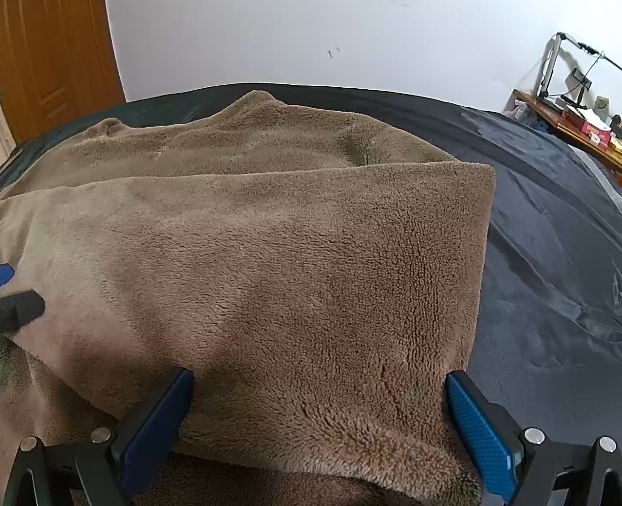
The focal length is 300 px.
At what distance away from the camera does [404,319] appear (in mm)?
105

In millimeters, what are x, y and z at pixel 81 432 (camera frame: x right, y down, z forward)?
(-102, 74, 84)

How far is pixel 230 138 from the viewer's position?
23.0 centimetres

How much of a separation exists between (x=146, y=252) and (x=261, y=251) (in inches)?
2.14

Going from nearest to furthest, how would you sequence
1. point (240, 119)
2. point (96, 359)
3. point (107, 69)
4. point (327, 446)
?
point (327, 446) → point (96, 359) → point (240, 119) → point (107, 69)

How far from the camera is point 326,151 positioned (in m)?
0.209

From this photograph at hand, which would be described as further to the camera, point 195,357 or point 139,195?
point 139,195

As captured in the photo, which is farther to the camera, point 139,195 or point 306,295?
point 139,195

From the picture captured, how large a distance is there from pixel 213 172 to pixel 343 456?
0.608 feet

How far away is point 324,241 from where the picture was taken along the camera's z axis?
0.122 metres

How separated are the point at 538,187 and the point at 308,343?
0.270 metres

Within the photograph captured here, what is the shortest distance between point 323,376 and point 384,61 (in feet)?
5.185

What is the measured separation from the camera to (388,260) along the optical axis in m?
0.116

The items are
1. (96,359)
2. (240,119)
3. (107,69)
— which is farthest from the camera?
(107,69)

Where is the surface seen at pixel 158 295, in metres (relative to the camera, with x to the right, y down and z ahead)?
(-0.063, 0.016, 0.112)

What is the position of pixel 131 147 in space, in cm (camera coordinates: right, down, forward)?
(-16.8, -10.3, 23.5)

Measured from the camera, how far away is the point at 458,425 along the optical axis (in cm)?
8.1

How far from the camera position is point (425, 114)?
1.002ft

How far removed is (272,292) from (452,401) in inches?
3.02

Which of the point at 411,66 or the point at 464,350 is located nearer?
the point at 464,350

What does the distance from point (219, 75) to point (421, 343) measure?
1.655 m

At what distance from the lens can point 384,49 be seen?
1.211m

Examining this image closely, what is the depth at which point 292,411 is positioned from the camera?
0.086 metres
